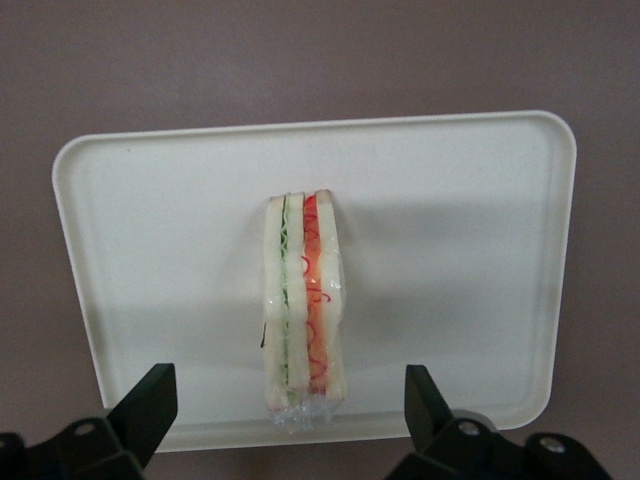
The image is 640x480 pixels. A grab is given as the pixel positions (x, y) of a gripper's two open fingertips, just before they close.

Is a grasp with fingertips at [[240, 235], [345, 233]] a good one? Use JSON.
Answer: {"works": false, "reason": "off_balance"}

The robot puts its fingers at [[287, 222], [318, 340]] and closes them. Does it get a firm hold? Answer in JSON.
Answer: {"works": false, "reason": "finger_hits_object"}

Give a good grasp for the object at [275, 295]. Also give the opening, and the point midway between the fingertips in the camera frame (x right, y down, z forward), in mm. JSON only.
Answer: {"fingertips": [[251, 300], [355, 296]], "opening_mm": 71, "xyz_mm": [-13, 36, 265]}

